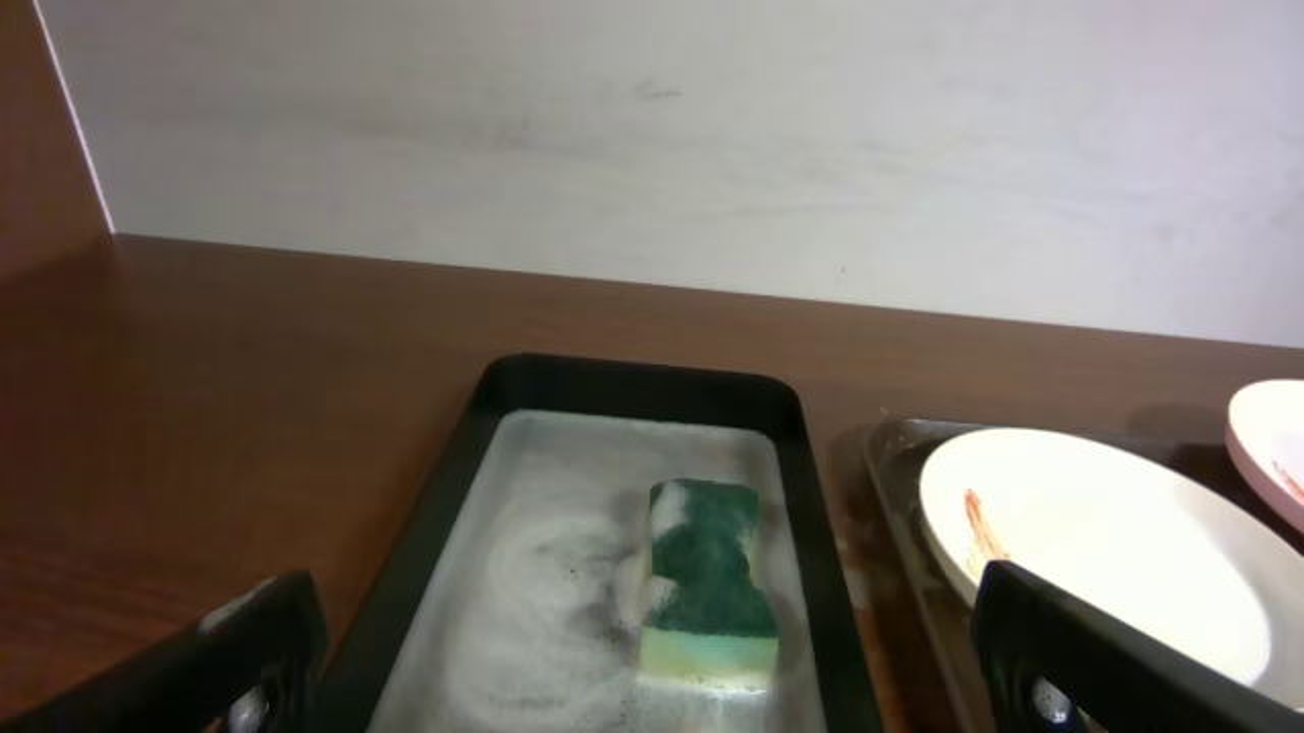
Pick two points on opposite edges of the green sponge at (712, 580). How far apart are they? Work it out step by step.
Real span ≈ 9.3 cm
Edge pixels: (706, 684), (719, 483)
Apparent span = √((719 - 706)² + (684 - 483)²) = 201 px
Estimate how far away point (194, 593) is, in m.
0.29
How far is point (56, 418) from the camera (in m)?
0.39
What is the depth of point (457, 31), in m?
0.53
